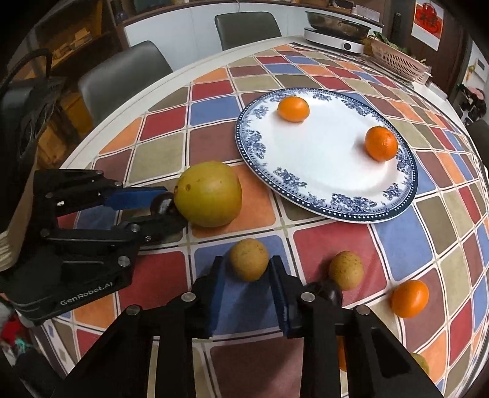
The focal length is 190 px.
Input: need width of the large green fruit near (207,198)
I need it in centimeters. No need to be exact. Just the number.
Output: 4
